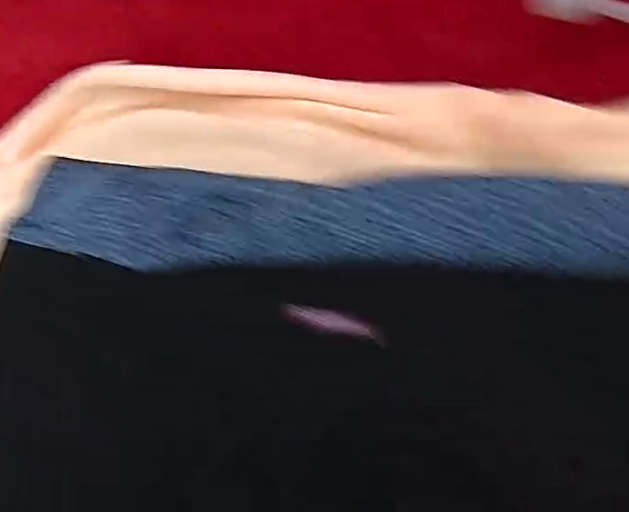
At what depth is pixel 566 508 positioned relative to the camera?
0.13 meters

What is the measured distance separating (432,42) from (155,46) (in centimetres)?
12.5

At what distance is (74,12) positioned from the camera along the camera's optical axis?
0.745 feet

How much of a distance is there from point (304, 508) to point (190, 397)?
5.0 cm

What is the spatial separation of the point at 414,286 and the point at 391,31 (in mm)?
118

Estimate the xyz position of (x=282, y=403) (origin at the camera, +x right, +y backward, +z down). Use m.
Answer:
(-0.010, -0.161, 0.043)

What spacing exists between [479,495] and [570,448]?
0.03 meters

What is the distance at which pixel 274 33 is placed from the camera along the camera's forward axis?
0.23m

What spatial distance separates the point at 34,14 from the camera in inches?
8.92

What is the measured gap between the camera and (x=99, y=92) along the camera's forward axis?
250 mm

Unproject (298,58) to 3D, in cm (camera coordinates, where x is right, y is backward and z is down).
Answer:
(-1.0, -24.0, -8.8)

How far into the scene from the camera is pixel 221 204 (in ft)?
0.65

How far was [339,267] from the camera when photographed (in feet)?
0.58

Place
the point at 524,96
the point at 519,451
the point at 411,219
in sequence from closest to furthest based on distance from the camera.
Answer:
the point at 519,451 → the point at 411,219 → the point at 524,96

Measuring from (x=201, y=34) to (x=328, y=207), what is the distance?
0.12m

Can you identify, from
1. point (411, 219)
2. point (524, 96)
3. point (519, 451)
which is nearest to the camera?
point (519, 451)

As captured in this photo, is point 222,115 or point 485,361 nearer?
point 485,361

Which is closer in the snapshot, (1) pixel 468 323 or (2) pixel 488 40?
(1) pixel 468 323

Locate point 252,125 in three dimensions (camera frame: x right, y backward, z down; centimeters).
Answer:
(-2.7, -22.7, -5.4)

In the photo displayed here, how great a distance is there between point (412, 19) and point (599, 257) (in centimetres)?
12.5

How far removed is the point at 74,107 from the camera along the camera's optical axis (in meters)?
0.25

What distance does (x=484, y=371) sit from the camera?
0.15 meters
